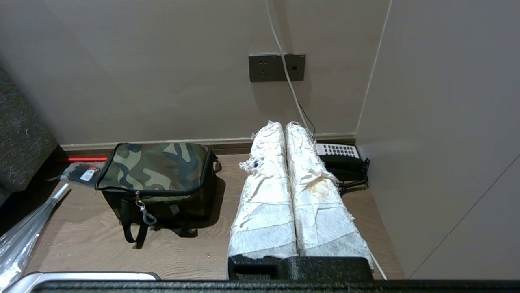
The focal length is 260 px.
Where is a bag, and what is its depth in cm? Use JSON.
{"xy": [156, 183], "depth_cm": 74.8}
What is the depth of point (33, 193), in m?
0.948
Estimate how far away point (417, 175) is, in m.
0.633
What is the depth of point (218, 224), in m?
0.843
